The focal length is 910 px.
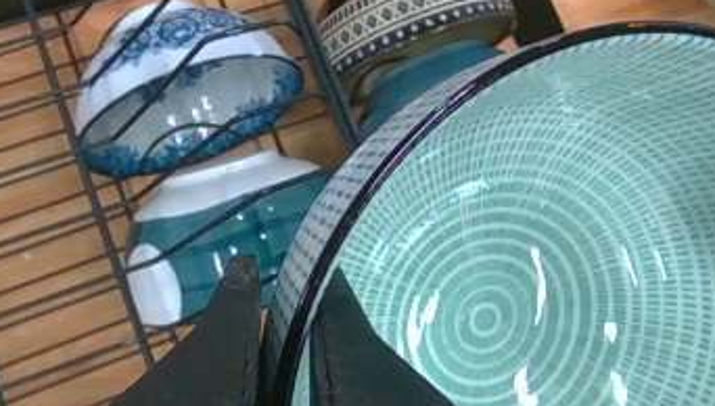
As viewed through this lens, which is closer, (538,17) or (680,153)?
(680,153)

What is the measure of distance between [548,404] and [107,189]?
0.361 metres

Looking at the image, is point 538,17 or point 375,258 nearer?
point 375,258

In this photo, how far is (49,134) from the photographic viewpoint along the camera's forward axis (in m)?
0.489

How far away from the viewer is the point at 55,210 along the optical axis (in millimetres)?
483

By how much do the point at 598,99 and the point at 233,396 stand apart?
0.090m

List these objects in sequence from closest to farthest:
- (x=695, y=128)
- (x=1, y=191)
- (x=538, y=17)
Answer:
(x=695, y=128) < (x=1, y=191) < (x=538, y=17)

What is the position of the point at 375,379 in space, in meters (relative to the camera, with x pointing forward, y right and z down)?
(0.095, 0.002, 0.018)

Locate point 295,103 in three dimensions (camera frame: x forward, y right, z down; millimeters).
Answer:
(468, -33, -52)

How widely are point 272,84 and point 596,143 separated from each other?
312mm

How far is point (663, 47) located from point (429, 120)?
0.041 metres

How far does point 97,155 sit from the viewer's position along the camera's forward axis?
17.86 inches

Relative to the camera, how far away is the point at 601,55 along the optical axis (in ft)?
0.446

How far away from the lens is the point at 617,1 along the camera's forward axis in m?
0.598

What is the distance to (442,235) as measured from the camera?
0.167m

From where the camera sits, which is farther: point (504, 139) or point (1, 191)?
point (1, 191)

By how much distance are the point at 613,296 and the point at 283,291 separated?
8.2 centimetres

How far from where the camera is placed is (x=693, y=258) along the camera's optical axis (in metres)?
0.171

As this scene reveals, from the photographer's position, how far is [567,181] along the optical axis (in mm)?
168

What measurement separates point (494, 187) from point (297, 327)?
0.064 m

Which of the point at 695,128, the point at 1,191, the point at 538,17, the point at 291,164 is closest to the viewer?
the point at 695,128

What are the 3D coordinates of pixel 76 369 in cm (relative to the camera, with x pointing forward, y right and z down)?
(47.2, -15.0, 8.8)

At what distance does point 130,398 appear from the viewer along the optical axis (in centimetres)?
8.7
